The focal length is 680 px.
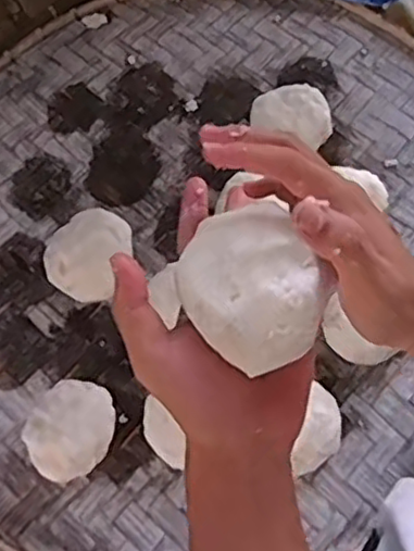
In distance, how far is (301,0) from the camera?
33.76 inches

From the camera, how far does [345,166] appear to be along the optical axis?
784 millimetres

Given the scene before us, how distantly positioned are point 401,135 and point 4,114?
19.83 inches

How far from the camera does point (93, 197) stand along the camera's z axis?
0.838 meters

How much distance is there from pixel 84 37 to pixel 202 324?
639mm

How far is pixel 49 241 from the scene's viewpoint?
0.827m

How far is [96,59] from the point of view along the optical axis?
2.887ft

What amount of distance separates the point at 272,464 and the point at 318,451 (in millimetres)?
339

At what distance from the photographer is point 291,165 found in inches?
14.92

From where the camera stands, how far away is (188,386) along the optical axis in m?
0.392

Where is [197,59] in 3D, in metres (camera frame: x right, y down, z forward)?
(-0.014, -0.281, 0.855)

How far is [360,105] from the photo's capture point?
2.651ft

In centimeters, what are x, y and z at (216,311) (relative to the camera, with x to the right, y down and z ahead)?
(0.6, 1.7, 37.8)

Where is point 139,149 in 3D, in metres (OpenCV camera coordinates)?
(-0.084, -0.159, 0.843)

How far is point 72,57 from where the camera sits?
88.6 centimetres
